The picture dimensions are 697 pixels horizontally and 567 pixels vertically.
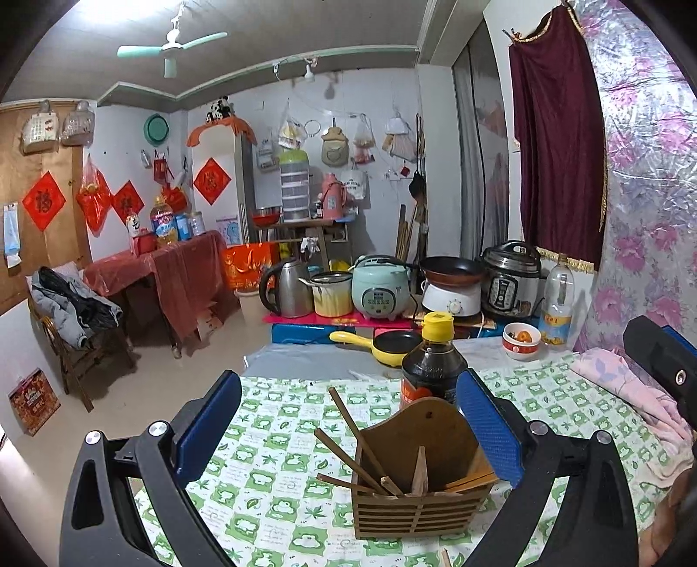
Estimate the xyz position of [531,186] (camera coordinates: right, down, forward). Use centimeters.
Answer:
(74.1, -45.3, 84.5)

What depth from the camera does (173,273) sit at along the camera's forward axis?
139.1 cm

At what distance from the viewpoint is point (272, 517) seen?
0.265 m

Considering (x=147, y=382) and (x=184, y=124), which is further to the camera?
(x=184, y=124)

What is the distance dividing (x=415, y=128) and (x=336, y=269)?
145.7 cm

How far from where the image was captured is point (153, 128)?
179.7cm

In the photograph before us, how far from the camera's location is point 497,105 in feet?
5.569

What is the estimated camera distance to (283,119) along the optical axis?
2.096 meters

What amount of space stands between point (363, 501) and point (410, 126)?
253.8 centimetres

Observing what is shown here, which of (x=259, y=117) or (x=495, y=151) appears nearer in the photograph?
(x=495, y=151)

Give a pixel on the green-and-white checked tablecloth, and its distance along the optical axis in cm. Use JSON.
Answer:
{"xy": [279, 493], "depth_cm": 30.9}

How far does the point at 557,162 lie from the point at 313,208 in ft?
6.137

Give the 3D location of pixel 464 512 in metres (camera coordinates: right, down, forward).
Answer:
(0.128, 0.241, 0.208)

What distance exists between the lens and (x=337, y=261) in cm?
222.6

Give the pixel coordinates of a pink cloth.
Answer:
(627, 393)

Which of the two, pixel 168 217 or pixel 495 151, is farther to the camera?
pixel 495 151

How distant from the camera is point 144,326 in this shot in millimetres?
1899

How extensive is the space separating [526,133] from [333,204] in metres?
1.513

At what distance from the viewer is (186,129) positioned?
217.0cm
